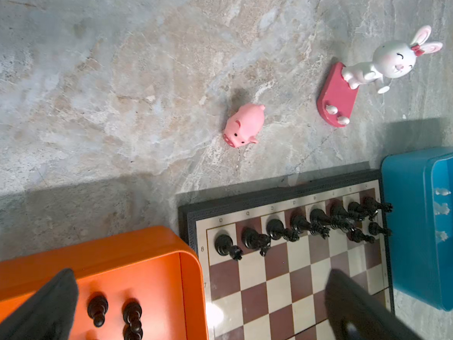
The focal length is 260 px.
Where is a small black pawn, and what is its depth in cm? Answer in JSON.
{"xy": [224, 245], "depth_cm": 23.5}
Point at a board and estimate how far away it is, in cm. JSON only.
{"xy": [265, 311], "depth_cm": 26.4}
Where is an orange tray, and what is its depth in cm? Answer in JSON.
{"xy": [158, 278], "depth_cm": 23.2}
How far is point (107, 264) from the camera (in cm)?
17.1
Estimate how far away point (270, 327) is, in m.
0.265
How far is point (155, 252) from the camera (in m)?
0.183
